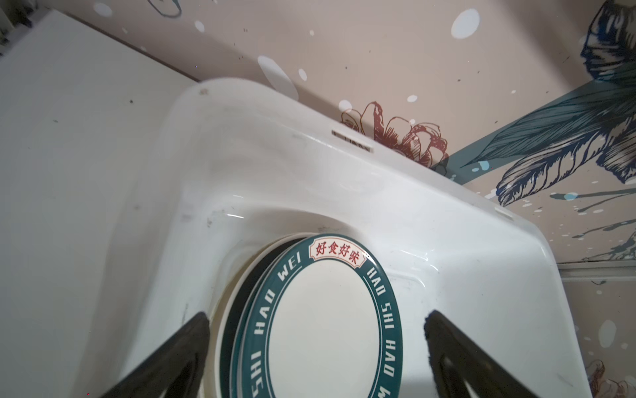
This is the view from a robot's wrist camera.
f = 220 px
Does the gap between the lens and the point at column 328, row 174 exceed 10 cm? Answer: Yep.
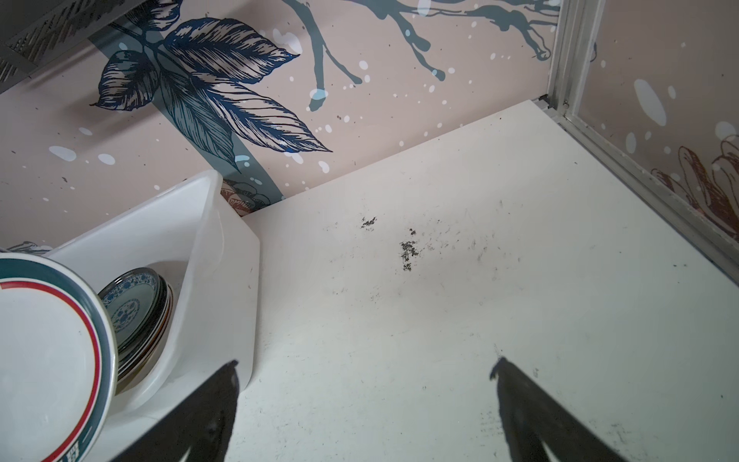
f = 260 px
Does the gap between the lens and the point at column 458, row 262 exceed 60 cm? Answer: Nope.
